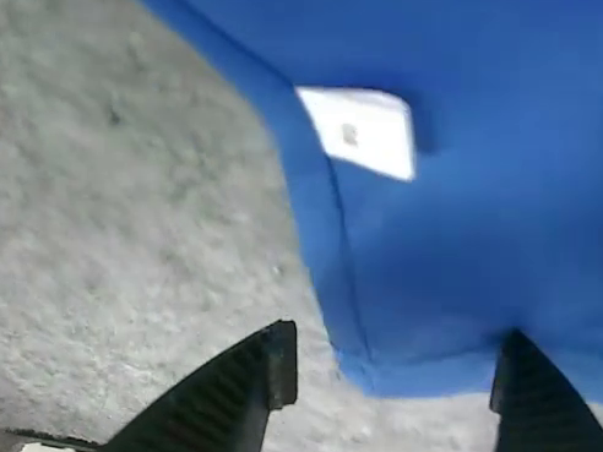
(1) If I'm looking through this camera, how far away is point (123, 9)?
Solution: 0.096 metres
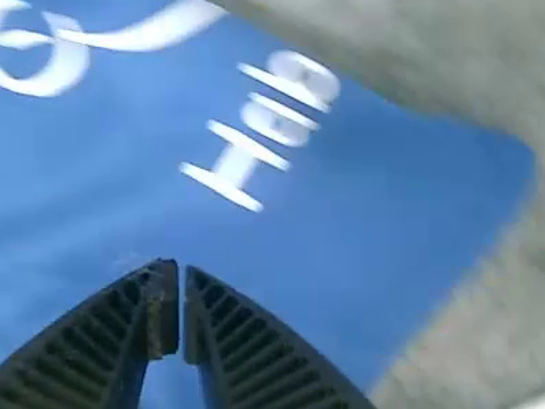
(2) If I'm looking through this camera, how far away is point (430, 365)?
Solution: 0.226 metres
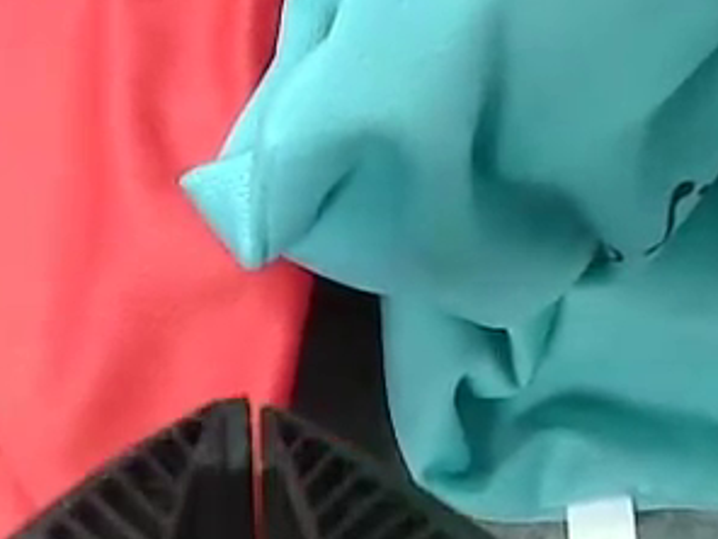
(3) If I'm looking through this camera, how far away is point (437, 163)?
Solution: 0.140 metres
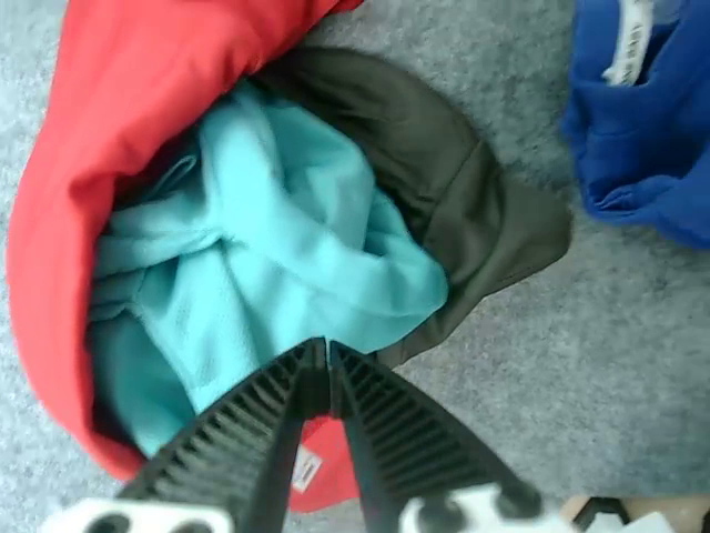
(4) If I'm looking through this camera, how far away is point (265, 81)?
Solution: 0.225 metres
